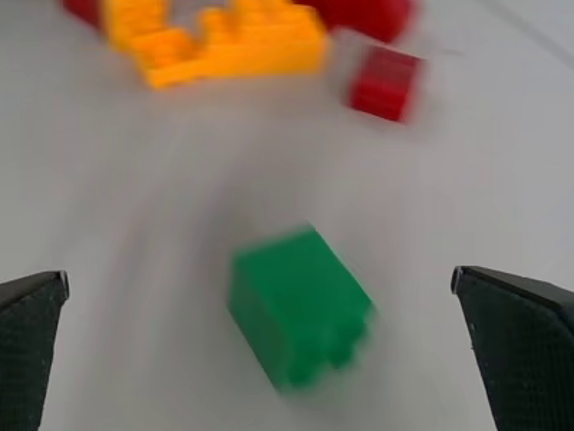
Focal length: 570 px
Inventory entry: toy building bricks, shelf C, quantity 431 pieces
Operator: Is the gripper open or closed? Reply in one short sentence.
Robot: The gripper is open.
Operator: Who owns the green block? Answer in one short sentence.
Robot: I can't tell from the photo who owns it.
Operator: camera to the block at column 300, row 308 distance pls
Reply in plain English.
Robot: The depth of the block at column 300, row 308 is 16.8 centimetres.
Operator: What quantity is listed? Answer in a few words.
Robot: 431 pieces
Operator: gripper aperture needed for the block at column 300, row 308? Reply in plain English.
Robot: To fit around the block at column 300, row 308, the fingers should spread 4.2 centimetres.
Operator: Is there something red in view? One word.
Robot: Yes
